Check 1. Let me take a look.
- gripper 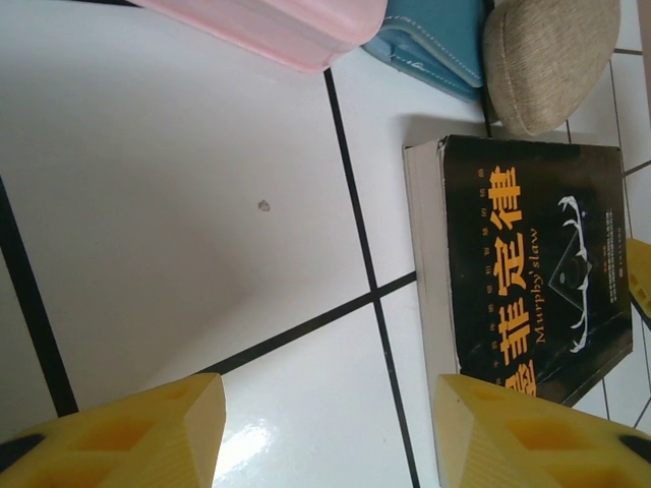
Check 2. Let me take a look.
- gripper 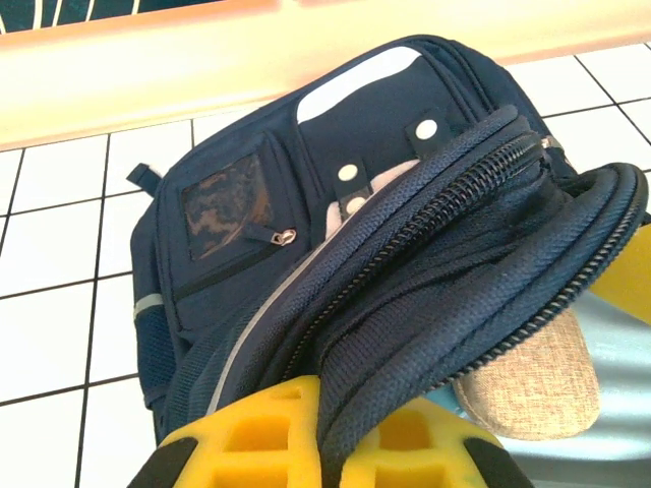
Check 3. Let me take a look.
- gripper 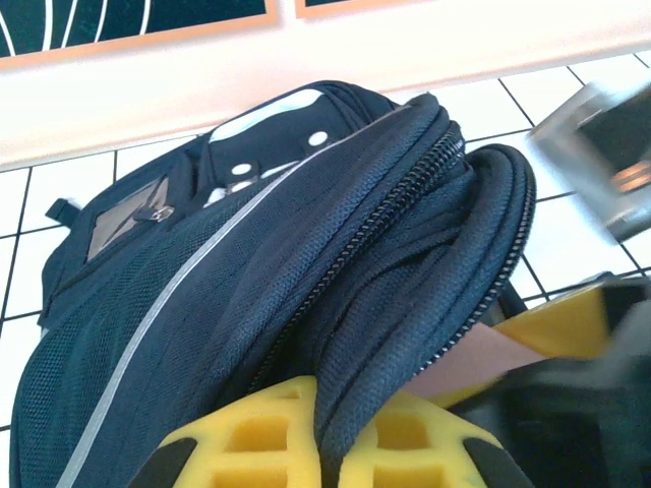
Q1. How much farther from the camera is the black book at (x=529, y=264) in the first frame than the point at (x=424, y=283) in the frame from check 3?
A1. 11.5 cm

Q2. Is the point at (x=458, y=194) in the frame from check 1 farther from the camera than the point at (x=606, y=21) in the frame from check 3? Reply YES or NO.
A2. NO

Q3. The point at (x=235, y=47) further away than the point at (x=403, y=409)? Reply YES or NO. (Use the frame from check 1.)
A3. NO

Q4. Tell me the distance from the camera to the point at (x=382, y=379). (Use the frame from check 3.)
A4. around 6.5 cm

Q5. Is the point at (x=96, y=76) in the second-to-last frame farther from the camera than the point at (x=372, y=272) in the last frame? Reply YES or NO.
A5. YES

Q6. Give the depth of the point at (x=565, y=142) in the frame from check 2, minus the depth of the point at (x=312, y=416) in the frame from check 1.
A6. 31.5 cm

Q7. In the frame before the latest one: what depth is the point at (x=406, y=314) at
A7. around 7.5 cm

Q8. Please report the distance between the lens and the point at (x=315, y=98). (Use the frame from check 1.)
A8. around 13.6 cm

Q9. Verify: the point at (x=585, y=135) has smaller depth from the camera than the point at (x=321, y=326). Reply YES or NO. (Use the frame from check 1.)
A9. NO

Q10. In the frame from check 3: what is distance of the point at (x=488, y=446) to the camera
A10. around 6.1 cm

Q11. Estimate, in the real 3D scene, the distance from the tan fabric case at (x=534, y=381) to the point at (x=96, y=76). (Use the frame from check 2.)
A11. around 50.8 cm

